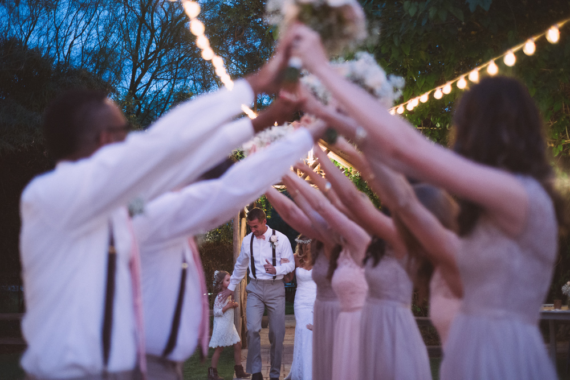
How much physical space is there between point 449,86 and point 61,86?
771 centimetres

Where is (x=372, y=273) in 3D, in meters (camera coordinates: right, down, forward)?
(0.55, 0.53, 3.42)

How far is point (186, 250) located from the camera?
2145 millimetres

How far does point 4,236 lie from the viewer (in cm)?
1124

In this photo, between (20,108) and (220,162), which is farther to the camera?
(20,108)

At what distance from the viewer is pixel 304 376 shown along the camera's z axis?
721 cm

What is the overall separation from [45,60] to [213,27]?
14.4ft

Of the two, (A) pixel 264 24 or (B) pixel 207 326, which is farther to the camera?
(A) pixel 264 24

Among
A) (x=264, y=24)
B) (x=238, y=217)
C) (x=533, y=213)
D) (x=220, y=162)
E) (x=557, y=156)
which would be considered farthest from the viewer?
(x=264, y=24)

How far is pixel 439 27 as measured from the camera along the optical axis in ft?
20.1

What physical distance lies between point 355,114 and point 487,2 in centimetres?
372

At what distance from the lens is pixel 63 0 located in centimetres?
1270

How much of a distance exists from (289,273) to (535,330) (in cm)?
708

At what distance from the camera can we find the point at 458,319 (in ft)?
6.45

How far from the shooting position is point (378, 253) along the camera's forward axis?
3422 mm

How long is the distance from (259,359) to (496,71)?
4.96 m

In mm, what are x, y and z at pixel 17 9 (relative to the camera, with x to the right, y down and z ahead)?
(-5553, -3763, 11328)

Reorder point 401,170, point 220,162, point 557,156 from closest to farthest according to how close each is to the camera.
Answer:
point 401,170 < point 220,162 < point 557,156

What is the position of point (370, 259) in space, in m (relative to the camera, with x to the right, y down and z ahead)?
(0.55, 0.45, 3.51)

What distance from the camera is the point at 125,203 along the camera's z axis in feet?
5.73

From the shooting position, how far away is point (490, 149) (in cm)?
183

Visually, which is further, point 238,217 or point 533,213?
point 238,217

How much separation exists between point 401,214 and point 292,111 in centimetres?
71
